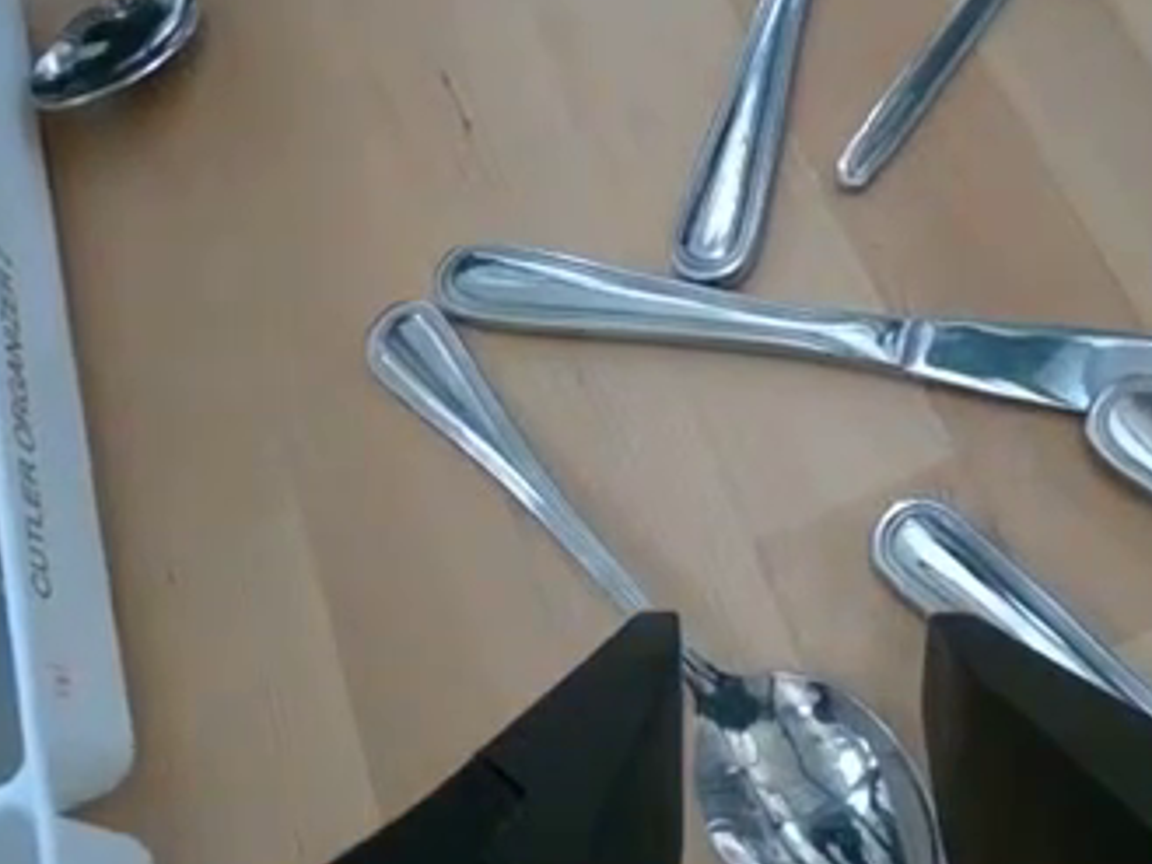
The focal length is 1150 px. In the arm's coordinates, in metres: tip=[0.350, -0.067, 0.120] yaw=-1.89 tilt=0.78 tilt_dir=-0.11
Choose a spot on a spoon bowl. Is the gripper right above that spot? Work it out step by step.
Spoon bowl: pixel (803, 806)
Going straight down, the gripper lands at: (869, 817)
Gap right in the picture ≈ -0.011 m
Gap up in the picture ≈ 0.003 m
Picture right, in the arm's axes = (cos(yaw), sin(yaw)) = (cos(-1.89), sin(-1.89)) = (-0.314, -0.949)
Picture up, in the arm's axes = (-sin(yaw), cos(yaw)) = (0.949, -0.314)
Move = gap right · picture right + gap up · picture up = -0.011 · (-0.314, -0.949) + 0.003 · (0.949, -0.314) = (0.006, 0.009) m
Goal = tip + move = (0.350, -0.067) + (0.006, 0.009) = (0.356, -0.058) m
Length of the move = √(0.006² + 0.009²) = 0.011 m
Lined up (within 0.02 m)? 0.011 < 0.02, so yes
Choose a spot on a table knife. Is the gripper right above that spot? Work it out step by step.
Table knife: pixel (943, 351)
Going straight down, the gripper lands at: (869, 817)
Gap right in the picture ≈ 0.020 m
Gap up in the picture ≈ 0.097 m
Picture right, in the arm's axes = (cos(yaw), sin(yaw)) = (cos(-1.89), sin(-1.89)) = (-0.314, -0.949)
Picture up, in the arm's axes = (-sin(yaw), cos(yaw)) = (0.949, -0.314)
Move = gap right · picture right + gap up · picture up = 0.020 · (-0.314, -0.949) + 0.097 · (0.949, -0.314) = (0.086, -0.049) m
Goal = tip + move = (0.350, -0.067) + (0.086, -0.049) = (0.436, -0.116) m
Length of the move = √(0.086² + (-0.049)²) = 0.099 m
Lined up (within 0.02 m)? 0.099 ≥ 0.02, so no
